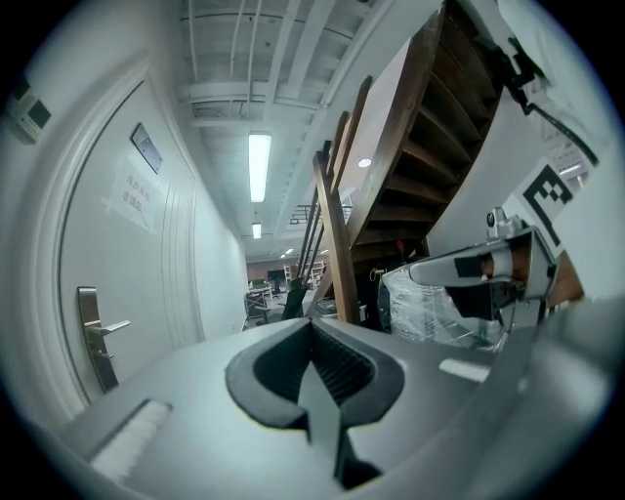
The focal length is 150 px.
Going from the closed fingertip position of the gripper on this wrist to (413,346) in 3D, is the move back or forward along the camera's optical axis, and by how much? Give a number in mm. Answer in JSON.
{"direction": "back", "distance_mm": 56}

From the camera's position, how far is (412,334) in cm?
64.5

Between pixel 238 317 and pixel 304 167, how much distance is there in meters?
2.714

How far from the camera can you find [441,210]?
51.34 inches

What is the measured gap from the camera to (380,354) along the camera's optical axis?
5.3 centimetres

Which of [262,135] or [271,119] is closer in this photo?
[262,135]

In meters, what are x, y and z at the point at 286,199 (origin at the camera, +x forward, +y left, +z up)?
(2.434, 0.402, 0.860)

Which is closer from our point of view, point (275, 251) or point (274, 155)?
point (274, 155)

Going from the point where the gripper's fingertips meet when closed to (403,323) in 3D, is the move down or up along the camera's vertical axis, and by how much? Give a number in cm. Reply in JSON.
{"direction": "down", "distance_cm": 37.2}

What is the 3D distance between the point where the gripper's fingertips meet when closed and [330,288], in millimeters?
1715

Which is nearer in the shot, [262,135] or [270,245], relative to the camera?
[262,135]

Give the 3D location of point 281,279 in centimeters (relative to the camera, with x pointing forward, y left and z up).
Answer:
(417.2, 82.0, -87.0)

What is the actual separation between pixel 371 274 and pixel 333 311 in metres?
0.563

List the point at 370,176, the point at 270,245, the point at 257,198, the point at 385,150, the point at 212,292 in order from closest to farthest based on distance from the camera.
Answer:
the point at 385,150 → the point at 370,176 → the point at 212,292 → the point at 257,198 → the point at 270,245

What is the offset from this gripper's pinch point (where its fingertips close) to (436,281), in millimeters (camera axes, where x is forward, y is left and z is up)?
(16, -125, 20)

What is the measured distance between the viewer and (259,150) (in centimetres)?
110.5

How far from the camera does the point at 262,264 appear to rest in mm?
4207

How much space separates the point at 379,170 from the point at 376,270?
99.7 centimetres

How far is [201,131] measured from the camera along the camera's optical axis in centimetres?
99.1

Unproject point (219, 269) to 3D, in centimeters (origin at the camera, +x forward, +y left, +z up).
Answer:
(174.8, 118.9, -25.3)

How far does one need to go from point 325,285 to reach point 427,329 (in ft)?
4.310

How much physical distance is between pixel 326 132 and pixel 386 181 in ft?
2.537

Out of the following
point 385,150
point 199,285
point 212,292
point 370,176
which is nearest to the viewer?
point 385,150

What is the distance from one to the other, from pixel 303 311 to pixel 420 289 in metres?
2.662

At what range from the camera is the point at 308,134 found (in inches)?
51.32

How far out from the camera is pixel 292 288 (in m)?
1.881

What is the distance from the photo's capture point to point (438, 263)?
0.121 metres
